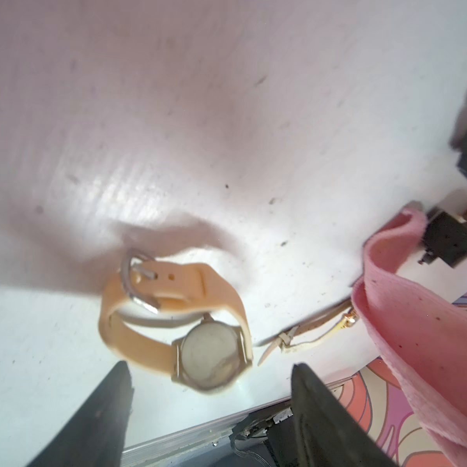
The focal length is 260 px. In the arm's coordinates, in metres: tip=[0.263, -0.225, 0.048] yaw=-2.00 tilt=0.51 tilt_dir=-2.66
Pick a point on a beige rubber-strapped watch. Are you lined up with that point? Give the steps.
Beige rubber-strapped watch: at (208, 357)
Spot straight below the gripper: (176, 293)
Offset right in the picture ≈ 0.006 m
Offset up in the picture ≈ -0.017 m
Picture right, in the arm's axes = (cos(yaw), sin(yaw)) = (cos(-2.00), sin(-2.00)) = (-0.416, -0.909)
Picture up, in the arm's axes = (-sin(yaw), cos(yaw)) = (0.909, -0.416)
Move = offset right * picture right + offset up * picture up = 0.006 * (-0.416, -0.909) + (-0.017) * (0.909, -0.416) = (-0.018, 0.002) m
Target = tip + move = (0.263, -0.225) + (-0.018, 0.002) = (0.245, -0.223) m
Length of the move = sqrt((-0.018)^2 + 0.002^2) = 0.018 m
Lined up (within 0.02 m)? 0.018 < 0.02, so yes
